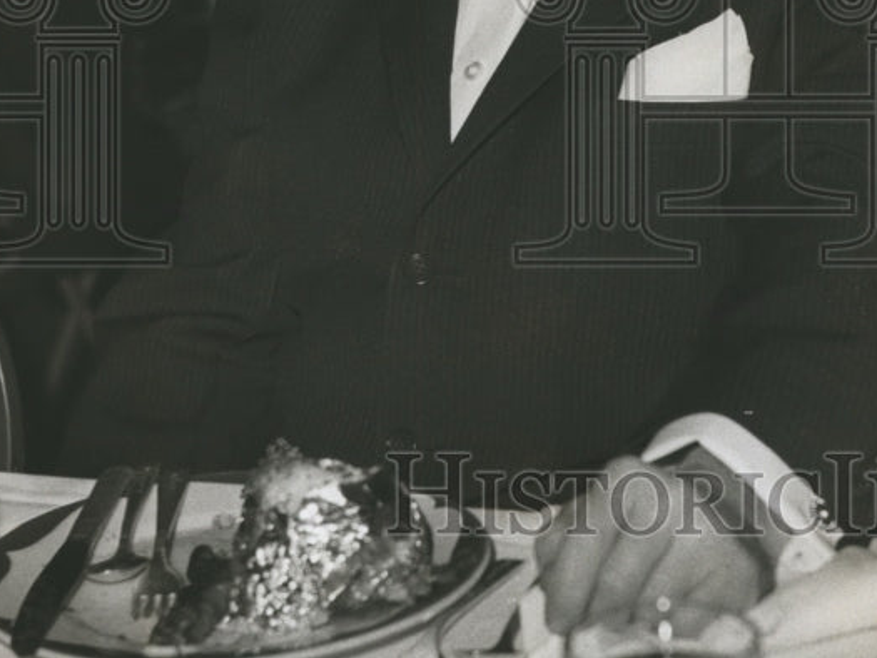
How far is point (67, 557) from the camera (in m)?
2.315
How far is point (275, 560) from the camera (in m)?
2.278
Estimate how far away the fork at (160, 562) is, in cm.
232.1
